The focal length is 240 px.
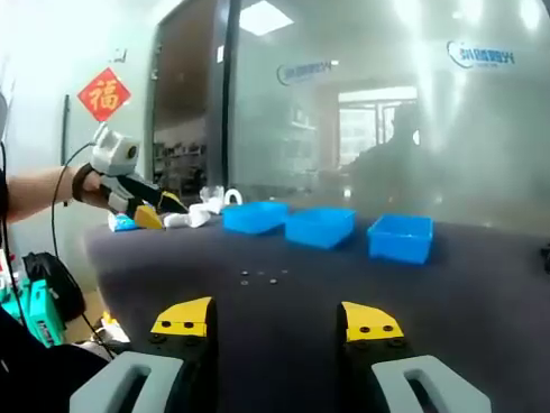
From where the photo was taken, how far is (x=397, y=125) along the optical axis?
620mm

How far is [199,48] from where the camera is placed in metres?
1.204

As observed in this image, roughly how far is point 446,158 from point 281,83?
655mm

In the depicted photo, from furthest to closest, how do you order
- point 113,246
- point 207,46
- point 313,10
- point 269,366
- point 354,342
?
point 207,46 → point 313,10 → point 113,246 → point 269,366 → point 354,342

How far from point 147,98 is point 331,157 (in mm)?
1583

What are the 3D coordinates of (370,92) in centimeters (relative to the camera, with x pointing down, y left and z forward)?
(-35.7, -30.3, 64.7)

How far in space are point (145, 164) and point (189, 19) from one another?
3.791ft

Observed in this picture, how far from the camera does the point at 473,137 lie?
1.582 ft

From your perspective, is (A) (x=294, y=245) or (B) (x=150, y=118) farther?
(B) (x=150, y=118)

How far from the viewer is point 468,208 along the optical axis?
52.7cm

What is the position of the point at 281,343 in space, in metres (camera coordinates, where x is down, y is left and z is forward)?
(0.132, -0.005, 0.201)

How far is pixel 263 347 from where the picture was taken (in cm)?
19.6

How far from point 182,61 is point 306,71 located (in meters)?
1.069

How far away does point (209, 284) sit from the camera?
320 mm

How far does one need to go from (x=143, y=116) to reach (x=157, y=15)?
0.969 meters

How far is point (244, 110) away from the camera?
0.983 meters

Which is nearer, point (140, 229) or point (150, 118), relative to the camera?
point (140, 229)

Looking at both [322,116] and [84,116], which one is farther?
[84,116]

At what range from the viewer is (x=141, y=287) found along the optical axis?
29.0cm

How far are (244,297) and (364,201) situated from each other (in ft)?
1.866

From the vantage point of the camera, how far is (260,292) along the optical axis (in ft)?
0.992

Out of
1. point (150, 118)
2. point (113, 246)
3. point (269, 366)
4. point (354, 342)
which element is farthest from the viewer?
point (150, 118)

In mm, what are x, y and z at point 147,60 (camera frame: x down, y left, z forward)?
(-1162, 1048, 1454)
